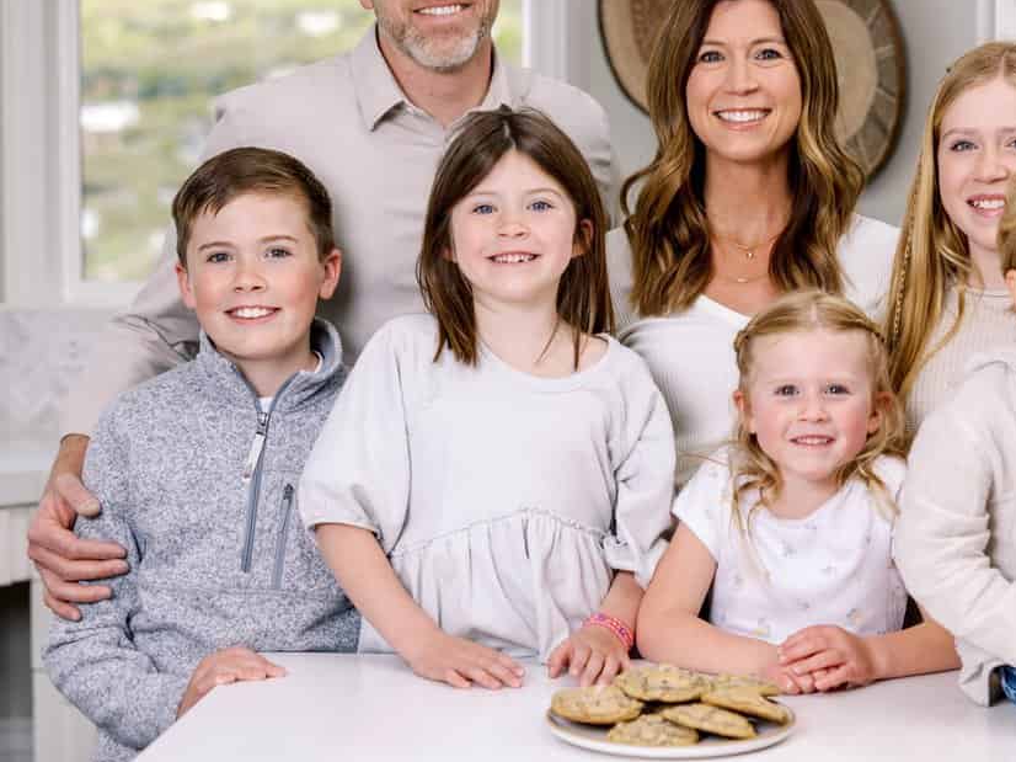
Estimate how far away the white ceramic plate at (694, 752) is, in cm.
158.7
